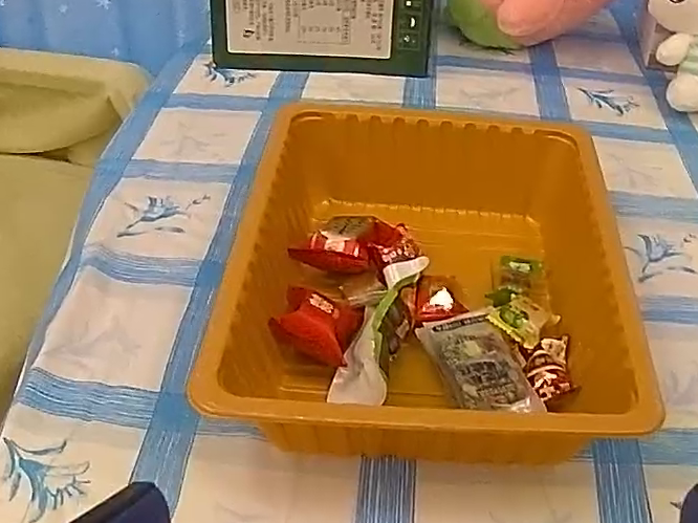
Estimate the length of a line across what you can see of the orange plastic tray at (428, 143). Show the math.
Physical span: about 21.4 cm
Edges: (224, 272), (634, 298)
Span in the image = sqrt((634 - 224)^2 + (298 - 272)^2) = 411 px
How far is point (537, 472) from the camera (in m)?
0.394
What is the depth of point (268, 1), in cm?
65.5
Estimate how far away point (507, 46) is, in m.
0.752
